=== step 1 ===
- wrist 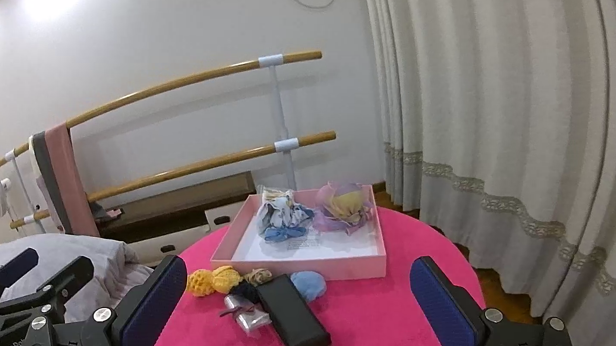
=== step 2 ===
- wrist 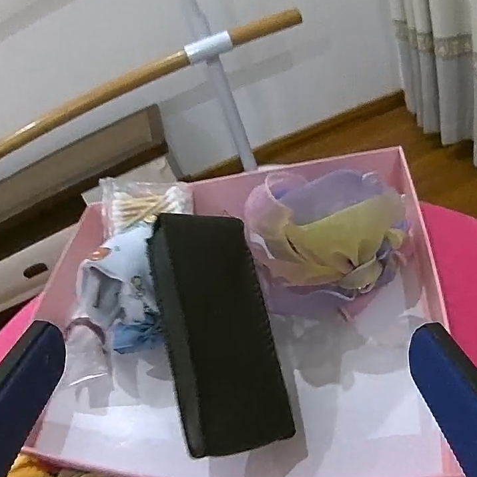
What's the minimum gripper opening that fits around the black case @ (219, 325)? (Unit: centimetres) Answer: That'd be about 5.9 centimetres.
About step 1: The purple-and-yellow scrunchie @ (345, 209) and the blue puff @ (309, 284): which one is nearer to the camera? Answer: I'd say the blue puff.
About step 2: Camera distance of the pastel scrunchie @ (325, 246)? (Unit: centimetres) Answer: Around 21.6 centimetres.
